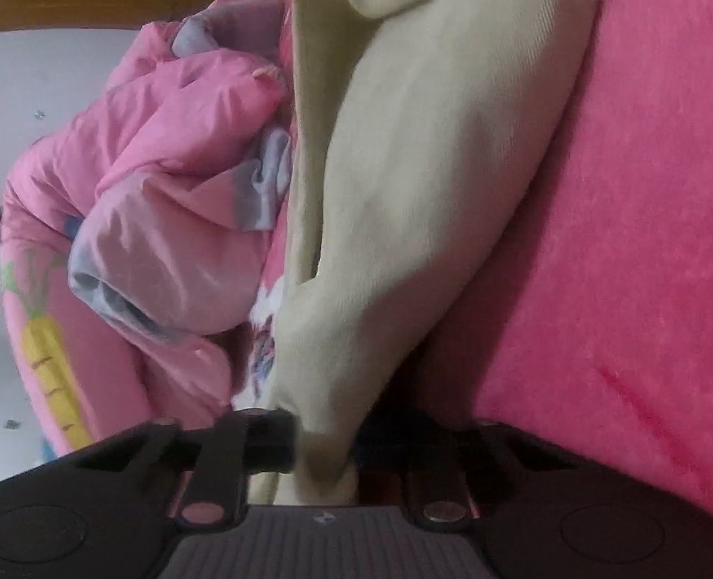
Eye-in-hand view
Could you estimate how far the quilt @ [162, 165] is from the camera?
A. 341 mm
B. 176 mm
A. 341 mm

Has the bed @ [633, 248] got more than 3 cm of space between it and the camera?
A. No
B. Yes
B. Yes

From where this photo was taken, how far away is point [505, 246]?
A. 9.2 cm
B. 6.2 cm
A. 9.2 cm

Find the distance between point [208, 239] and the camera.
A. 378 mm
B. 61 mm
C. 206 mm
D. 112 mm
A. 378 mm

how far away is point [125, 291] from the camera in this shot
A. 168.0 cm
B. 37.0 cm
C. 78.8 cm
B. 37.0 cm

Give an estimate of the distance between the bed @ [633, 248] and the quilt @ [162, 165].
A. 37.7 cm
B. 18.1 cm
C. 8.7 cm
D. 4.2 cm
A. 37.7 cm

